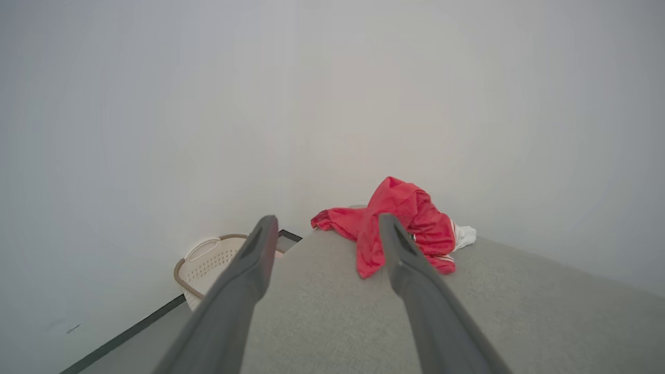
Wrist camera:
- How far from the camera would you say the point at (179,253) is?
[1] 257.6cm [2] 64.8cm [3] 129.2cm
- 2
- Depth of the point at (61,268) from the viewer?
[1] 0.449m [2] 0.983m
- 1
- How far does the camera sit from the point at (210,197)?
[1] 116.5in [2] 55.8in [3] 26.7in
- 3
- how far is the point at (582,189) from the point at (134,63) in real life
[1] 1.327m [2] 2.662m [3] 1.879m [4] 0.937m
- 4
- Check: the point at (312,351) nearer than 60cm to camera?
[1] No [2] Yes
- 2
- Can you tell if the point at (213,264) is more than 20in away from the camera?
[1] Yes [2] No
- 1
